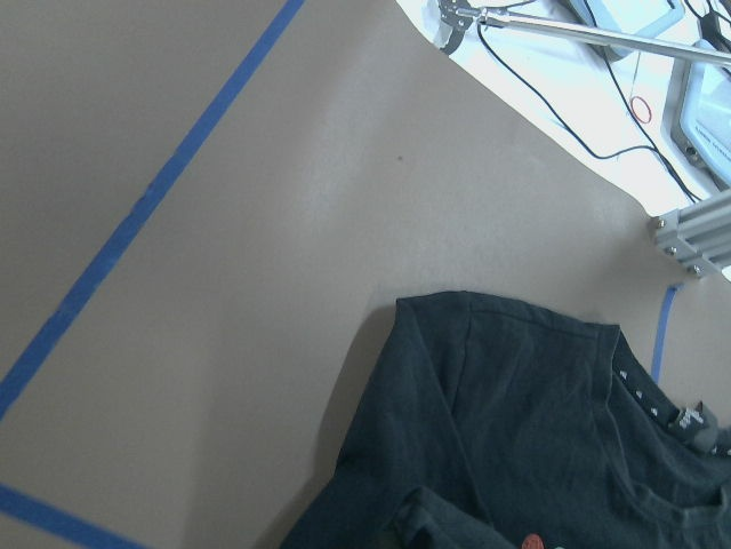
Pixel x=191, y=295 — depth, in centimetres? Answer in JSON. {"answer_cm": 29}
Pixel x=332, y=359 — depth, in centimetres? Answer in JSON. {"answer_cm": 32}
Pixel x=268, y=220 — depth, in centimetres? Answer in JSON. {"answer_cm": 33}
